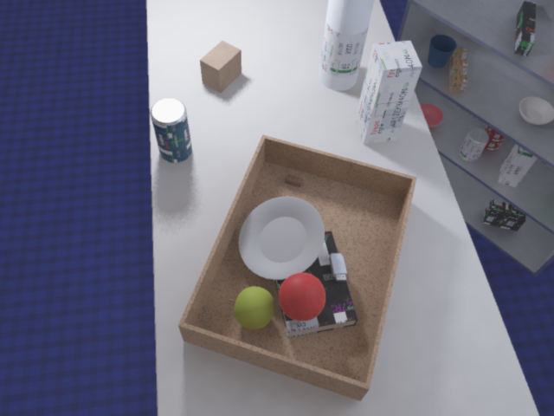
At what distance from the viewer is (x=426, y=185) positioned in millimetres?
1063

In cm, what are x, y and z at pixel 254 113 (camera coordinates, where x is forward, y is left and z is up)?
(114.6, 4.8, 20.2)

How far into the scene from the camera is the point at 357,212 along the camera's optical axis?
101.8 centimetres

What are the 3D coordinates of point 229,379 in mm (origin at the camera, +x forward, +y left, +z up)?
(846, 75, -272)

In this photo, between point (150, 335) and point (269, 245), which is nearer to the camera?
point (269, 245)

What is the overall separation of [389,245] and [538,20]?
1.094 metres

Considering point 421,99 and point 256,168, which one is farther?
point 421,99

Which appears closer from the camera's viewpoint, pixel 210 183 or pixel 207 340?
pixel 207 340

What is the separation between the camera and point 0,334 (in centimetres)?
182.2

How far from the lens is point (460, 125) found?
2.058m

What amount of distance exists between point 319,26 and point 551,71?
0.711 meters

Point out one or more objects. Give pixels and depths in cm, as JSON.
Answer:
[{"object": "box", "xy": [387, 91], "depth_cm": 98.6}, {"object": "can", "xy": [171, 130], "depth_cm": 98.0}, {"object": "plug", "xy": [338, 267], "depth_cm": 90.9}, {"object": "plate", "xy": [281, 237], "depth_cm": 93.7}]

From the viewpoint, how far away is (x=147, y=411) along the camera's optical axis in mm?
1708

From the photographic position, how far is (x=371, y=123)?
3.471 feet

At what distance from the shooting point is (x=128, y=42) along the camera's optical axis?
261.5 centimetres

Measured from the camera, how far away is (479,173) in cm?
193.6

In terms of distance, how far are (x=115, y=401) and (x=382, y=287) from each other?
1161 millimetres

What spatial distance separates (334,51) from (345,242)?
406 millimetres
